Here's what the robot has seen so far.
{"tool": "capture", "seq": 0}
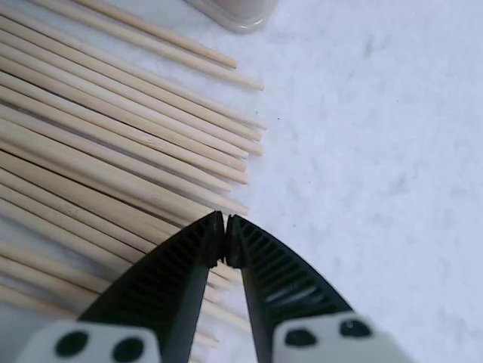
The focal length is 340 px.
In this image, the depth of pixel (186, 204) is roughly 18.2 centimetres.
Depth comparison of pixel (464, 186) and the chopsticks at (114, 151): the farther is pixel (464, 186).
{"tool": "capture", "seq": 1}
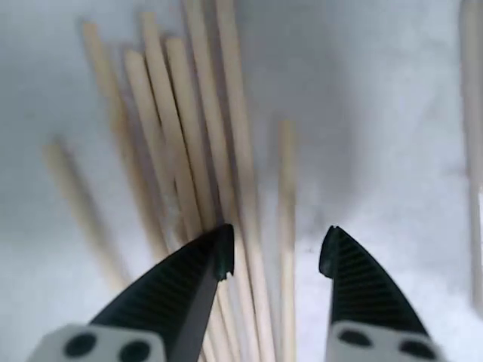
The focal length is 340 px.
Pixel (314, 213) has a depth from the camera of 13.2 centimetres.
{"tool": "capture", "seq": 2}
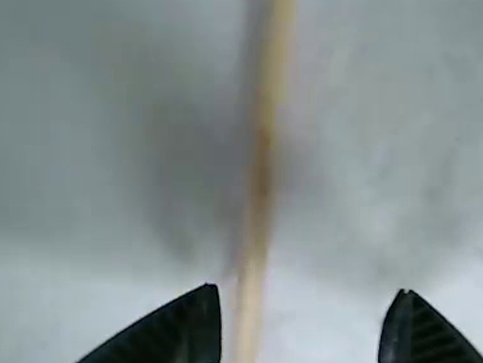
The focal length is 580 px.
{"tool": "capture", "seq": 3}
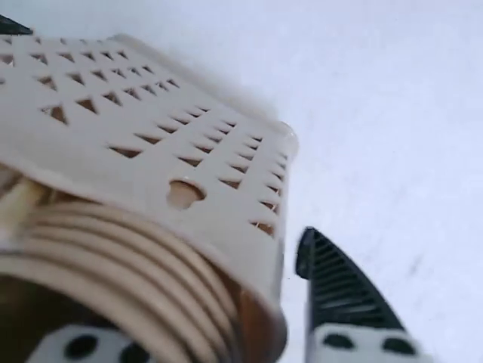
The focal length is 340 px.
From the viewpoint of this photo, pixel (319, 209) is 24.3 centimetres away.
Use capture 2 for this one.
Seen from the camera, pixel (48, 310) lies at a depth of 14.3 centimetres.
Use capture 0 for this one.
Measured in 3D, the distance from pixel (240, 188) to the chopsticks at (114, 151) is 7.1 centimetres.
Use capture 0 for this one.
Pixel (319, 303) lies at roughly 8.7 centimetres from the camera.
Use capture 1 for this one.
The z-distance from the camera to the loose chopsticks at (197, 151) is 12.2 centimetres.
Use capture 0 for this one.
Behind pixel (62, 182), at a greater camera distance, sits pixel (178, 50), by 2.7 centimetres.
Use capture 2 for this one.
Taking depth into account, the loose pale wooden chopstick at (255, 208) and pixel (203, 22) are 4.3 centimetres apart.
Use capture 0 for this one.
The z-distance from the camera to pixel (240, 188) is 19.4 centimetres.
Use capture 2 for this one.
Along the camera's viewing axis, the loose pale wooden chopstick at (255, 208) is 13.5 centimetres out.
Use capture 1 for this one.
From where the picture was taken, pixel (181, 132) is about 12.1 centimetres away.
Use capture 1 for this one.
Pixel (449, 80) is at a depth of 12.2 centimetres.
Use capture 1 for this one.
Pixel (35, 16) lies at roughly 10.5 centimetres from the camera.
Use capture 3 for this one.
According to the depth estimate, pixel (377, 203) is 24.5 centimetres from the camera.
